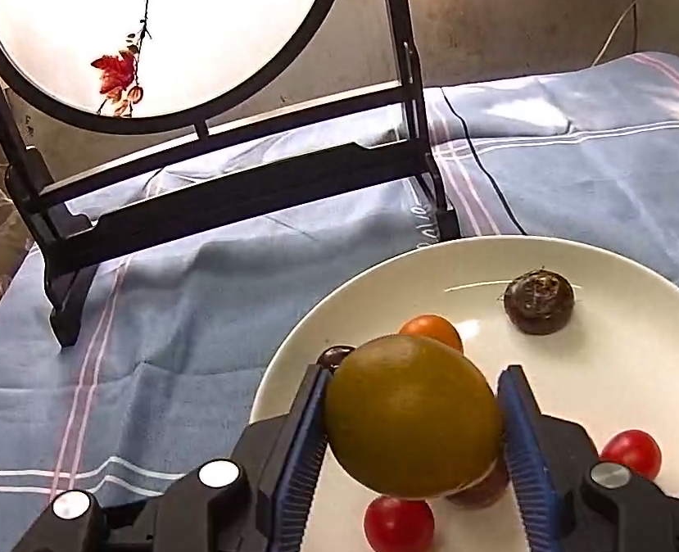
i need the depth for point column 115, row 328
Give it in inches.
~15.0in
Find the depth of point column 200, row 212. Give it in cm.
~41.9cm
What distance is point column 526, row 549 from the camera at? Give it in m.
~0.191m
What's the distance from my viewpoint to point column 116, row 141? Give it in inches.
~42.7in
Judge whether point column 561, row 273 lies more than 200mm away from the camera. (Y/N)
Y
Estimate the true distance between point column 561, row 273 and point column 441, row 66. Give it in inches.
~34.5in
